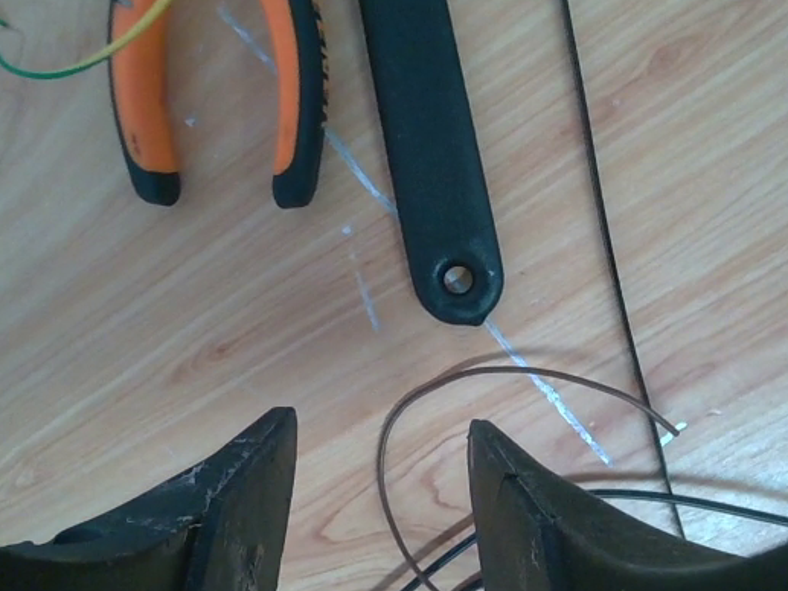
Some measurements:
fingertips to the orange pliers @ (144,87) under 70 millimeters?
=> No
